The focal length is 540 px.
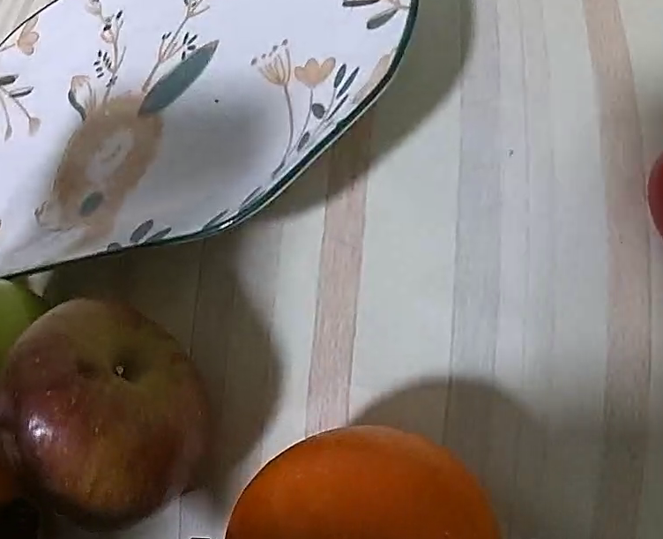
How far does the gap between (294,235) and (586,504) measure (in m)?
0.113

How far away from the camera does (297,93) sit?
17.3 cm

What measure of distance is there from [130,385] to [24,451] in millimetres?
34

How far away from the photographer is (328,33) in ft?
0.576

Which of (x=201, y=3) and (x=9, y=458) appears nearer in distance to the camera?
(x=9, y=458)

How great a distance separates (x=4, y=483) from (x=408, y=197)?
6.30 inches

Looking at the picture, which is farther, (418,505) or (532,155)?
(532,155)

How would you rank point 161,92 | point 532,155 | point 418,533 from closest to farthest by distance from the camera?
point 418,533 → point 532,155 → point 161,92

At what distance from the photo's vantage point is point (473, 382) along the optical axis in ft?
0.442

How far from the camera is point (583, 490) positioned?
0.116 m

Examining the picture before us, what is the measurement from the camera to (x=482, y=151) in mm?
152

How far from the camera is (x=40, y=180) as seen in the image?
0.734 feet

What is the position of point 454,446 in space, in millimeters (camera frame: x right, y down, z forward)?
(32, 45, 132)

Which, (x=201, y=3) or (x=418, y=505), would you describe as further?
(x=201, y=3)

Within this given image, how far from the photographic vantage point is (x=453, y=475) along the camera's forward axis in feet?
0.308

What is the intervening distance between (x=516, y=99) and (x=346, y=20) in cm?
6.2

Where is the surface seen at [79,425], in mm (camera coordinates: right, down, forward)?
(-60, 34, 116)

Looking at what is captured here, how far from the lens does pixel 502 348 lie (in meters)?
0.135

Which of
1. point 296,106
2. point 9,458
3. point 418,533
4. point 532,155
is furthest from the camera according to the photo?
point 296,106

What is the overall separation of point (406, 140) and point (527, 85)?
0.041 metres

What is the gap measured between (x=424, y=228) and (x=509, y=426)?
0.194 feet

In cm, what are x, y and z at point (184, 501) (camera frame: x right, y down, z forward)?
(-4.8, 7.2, 15.9)

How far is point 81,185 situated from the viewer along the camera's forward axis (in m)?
0.208
